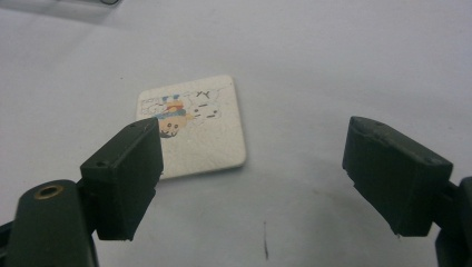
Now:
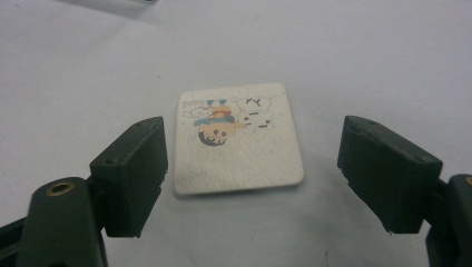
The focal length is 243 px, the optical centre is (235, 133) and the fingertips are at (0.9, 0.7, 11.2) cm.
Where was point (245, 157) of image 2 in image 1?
[194, 145]
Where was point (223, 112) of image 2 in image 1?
[176, 107]
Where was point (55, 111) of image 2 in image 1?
[30, 119]
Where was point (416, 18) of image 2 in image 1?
out of view
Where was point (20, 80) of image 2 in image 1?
out of view
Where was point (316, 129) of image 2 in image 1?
[261, 114]
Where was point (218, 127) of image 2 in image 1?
[171, 120]
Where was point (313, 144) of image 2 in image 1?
[258, 128]
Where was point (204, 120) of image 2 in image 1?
[159, 115]
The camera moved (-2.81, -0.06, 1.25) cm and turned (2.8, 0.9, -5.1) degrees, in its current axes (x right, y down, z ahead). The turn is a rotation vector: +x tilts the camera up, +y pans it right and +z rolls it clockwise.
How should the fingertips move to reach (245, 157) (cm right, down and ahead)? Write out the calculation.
Same point in image 1: (194, 145)
Lens distortion: small
With the camera's turn undone = (194, 145) rotated by (-2.8, -0.9, 5.1) degrees = (188, 153)
Shift in x = 188 − 245 = -57 px
Pixels from centre = 188 − 235 = -47 px
Depth = (focal length × move right − pixels from centre × move ahead) ÷ shift = (243 × (-2.81) − (-47) × 1.25) ÷ (-57) = (-682.83 − (-58.75)) ÷ (-57) = -624.08 ÷ (-57) = 10.9 cm
Right of the camera = (x − centre x) × depth ÷ focal length = (245 − 235) × 10.9 ÷ 243 = 0.4 cm
Down from the camera = (y − centre y) × depth ÷ focal length = (157 − 133) × 10.9 ÷ 243 = 1.1 cm
From the fingertips = (right, down, depth) − fingertips = (0.4, 1.1, 10.9) − (0.9, 0.7, 11.2) = (-0.5, 0.4, -0.3) cm
Would closing now pinch that exact spot? yes
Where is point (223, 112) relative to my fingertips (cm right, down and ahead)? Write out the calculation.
Same point in image 1: (176, 107)
Lens distortion: small
With the camera's turn undone = (176, 107) rotated by (-2.8, -0.9, 5.1) degrees = (174, 114)
Shift in x = 174 − 223 = -49 px
Pixels from centre = 174 − 235 = -61 px
Depth = (focal length × move right − pixels from centre × move ahead) ÷ shift = (243 × (-2.81) − (-61) × 1.25) ÷ (-49) = (-682.83 − (-76.25)) ÷ (-49) = -606.58 ÷ (-49) = 12.4 cm
Right of the camera = (x − centre x) × depth ÷ focal length = (223 − 235) × 12.4 ÷ 243 = -0.6 cm
Down from the camera = (y − centre y) × depth ÷ focal length = (112 − 133) × 12.4 ÷ 243 = -1.1 cm
From the fingertips = (right, down, depth) − fingertips = (-0.6, -1.1, 12.4) − (0.9, 0.7, 11.2) = (-1.5, -1.8, 1.2) cm
Would closing now pinch that exact spot? no
